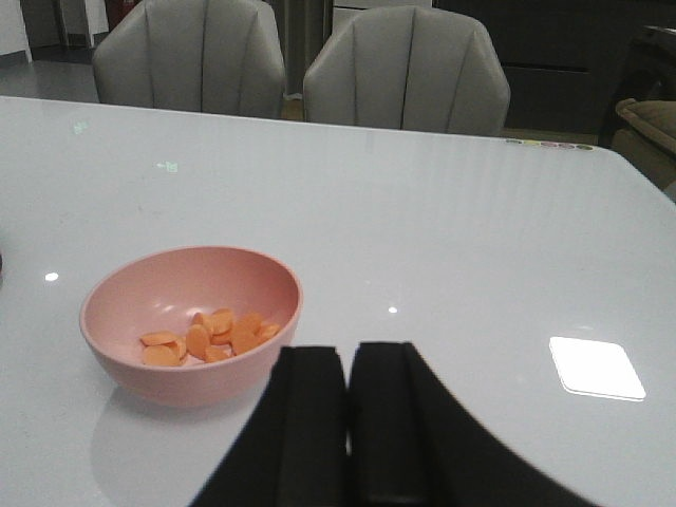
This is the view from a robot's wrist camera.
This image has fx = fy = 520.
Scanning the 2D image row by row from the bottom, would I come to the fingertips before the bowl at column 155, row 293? yes
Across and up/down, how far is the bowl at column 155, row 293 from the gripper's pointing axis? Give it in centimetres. 13.4 to the left / 9.5 down
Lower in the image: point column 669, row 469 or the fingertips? point column 669, row 469
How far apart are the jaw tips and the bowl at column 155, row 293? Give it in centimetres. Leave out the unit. 29.0
